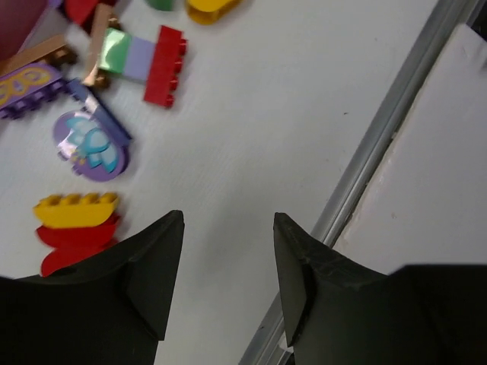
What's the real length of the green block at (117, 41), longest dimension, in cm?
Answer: approx. 3.3 cm
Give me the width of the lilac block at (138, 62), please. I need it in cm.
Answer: approx. 1.9 cm
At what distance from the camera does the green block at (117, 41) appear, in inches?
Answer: approx. 9.4 in
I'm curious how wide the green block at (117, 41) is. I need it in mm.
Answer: approx. 20 mm
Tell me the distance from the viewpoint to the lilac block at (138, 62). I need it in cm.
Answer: approx. 24.3 cm
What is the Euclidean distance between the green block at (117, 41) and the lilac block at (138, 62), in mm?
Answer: approx. 22 mm
